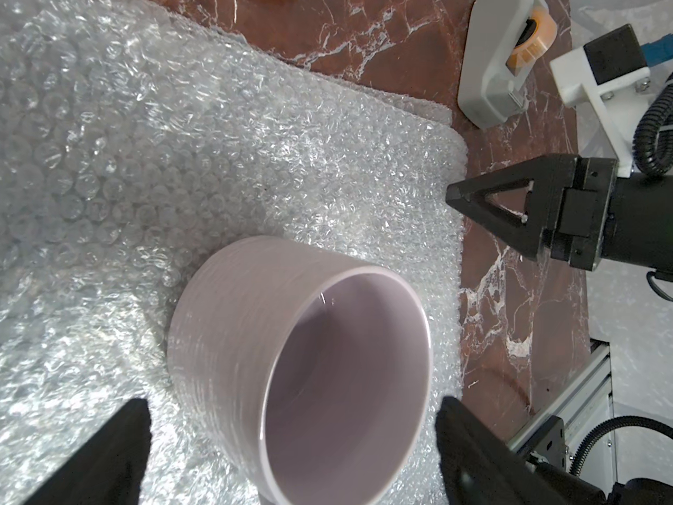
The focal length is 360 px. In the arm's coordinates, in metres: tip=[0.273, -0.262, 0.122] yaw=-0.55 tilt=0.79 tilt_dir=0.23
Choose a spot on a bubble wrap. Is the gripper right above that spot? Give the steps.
Bubble wrap: at (38, 141)
Where the gripper would land: (251, 384)
Gap right in the image ≈ -0.057 m
Gap up in the image ≈ 0.082 m
Image right, in the arm's axes = (cos(yaw), sin(yaw)) = (cos(-0.55), sin(-0.55)) = (0.853, -0.523)
Image up, in the arm's axes = (-sin(yaw), cos(yaw)) = (0.523, 0.853)
Move = gap right * image right + gap up * image up = -0.057 * (0.853, -0.523) + 0.082 * (0.523, 0.853) = (-0.006, 0.100) m
New position = tip + move = (0.273, -0.262) + (-0.006, 0.100) = (0.267, -0.162) m
Length of the move = sqrt((-0.006)^2 + 0.100^2) = 0.100 m
Lined up (within 0.02 m)? 0.100 >= 0.02, so no
